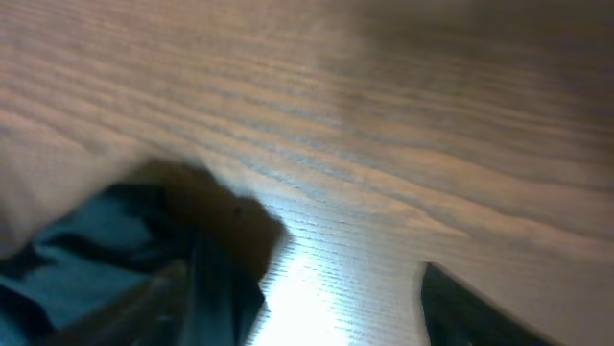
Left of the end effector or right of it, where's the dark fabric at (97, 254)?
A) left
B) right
A
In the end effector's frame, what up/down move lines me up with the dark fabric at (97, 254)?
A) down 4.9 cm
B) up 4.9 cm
A
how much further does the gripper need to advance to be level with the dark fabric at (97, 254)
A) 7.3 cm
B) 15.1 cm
A
